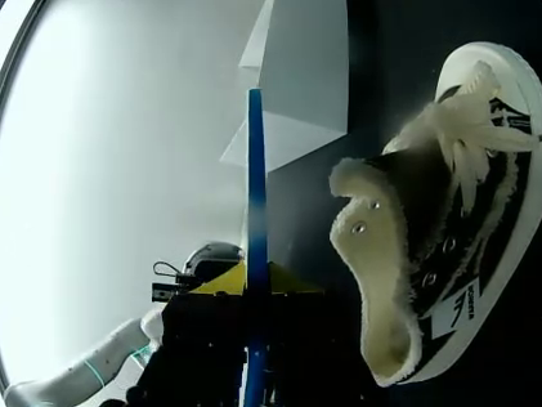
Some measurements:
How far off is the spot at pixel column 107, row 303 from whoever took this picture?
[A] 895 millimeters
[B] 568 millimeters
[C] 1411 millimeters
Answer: [C]
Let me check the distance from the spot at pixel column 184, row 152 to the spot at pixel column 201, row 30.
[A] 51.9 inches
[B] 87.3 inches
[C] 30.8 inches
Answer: [C]
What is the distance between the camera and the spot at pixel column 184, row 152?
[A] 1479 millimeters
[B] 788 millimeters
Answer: [A]
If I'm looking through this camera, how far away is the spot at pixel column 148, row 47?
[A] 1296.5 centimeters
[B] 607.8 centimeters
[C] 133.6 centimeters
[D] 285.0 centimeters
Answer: [C]
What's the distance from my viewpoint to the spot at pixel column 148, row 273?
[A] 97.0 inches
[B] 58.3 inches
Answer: [B]
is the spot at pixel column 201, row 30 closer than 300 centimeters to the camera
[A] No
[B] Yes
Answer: [B]
